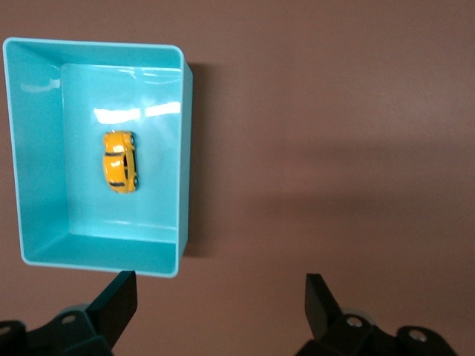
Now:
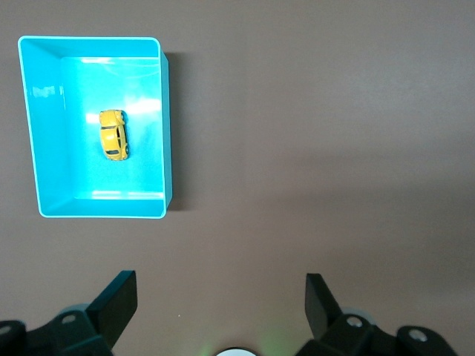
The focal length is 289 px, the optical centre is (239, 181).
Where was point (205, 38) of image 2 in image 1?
[240, 47]
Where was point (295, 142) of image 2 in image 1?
[346, 182]
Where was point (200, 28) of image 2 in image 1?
[235, 34]
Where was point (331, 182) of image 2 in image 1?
[388, 234]
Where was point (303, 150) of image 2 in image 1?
[355, 194]
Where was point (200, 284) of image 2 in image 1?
[215, 346]
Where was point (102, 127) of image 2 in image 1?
[107, 154]
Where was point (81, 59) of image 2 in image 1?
[87, 67]
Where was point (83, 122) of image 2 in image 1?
[84, 145]
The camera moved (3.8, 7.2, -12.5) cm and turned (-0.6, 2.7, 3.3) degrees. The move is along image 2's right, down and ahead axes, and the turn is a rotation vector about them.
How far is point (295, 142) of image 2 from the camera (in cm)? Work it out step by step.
In image 1: (346, 182)
Lens distortion: small
Without the rotation = (346, 182) rotated by (0.6, -2.7, -3.3) degrees = (331, 173)
Shift in x = 331 - 295 = 36 px
Pixels from centre = 331 - 239 = 92 px
Depth = (focal length × move right - pixels from centre × move ahead) / shift = (289 × 3.8 - 92 × (-12.5)) / 36 = (1098.2 - (-1150)) / 36 = 2248.2 / 36 = 62.4 cm
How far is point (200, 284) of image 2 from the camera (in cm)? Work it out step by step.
In image 1: (215, 346)
Lens distortion: small
Without the rotation = (215, 346) rotated by (0.6, -2.7, -3.3) degrees = (211, 344)
Shift in y = 344 - 284 = 60 px
Pixels from centre = 344 - 181 = 163 px
Depth = (focal length × move down - pixels from centre × move ahead) / shift = (289 × 7.2 - 163 × (-12.5)) / 60 = (2080.8 - (-2037.5)) / 60 = 4118.3 / 60 = 68.6 cm
